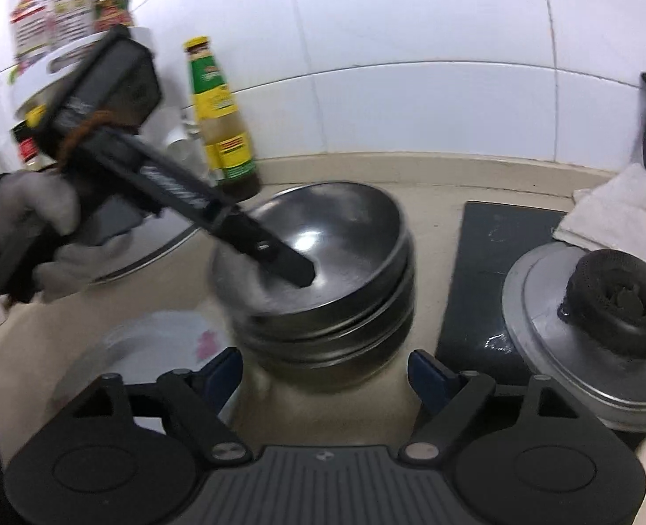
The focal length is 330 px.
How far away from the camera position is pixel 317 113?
449 mm

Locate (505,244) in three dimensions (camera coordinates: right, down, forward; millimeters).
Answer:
(174, -19, 280)

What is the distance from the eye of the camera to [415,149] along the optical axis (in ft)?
1.388

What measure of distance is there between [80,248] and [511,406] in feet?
0.748

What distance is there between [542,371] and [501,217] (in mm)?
204

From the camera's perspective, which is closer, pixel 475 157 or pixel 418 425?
pixel 418 425

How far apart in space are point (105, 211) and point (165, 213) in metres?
0.239

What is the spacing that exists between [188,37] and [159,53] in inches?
3.37

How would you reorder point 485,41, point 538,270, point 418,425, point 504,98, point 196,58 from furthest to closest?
point 196,58, point 504,98, point 485,41, point 538,270, point 418,425

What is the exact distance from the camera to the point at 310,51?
391mm

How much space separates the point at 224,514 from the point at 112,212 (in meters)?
0.185

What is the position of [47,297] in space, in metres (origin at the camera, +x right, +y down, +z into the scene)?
(-0.183, 0.020, 0.160)

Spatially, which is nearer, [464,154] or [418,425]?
[418,425]

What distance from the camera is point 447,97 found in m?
0.360

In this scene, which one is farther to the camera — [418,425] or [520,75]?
[520,75]

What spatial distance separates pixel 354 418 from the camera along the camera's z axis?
180 mm

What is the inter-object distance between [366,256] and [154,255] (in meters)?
0.328

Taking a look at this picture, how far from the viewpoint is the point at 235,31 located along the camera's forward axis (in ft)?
1.328

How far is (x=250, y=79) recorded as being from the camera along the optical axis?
1.480 ft

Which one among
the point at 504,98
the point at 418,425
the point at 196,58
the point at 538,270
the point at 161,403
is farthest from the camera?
the point at 196,58

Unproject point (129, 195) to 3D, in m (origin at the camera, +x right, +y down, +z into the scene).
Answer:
(-0.112, -0.040, 0.164)

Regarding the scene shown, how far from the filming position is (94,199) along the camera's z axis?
156 millimetres

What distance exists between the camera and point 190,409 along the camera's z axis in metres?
0.069
